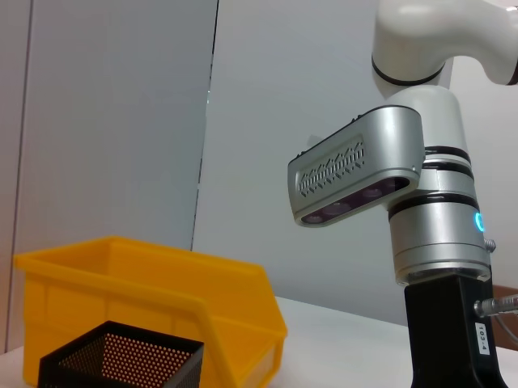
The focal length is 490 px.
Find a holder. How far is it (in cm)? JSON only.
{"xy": [122, 363], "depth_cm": 33.7}
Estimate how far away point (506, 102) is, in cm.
212.6
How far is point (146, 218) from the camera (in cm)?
73.0
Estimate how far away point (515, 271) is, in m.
2.36
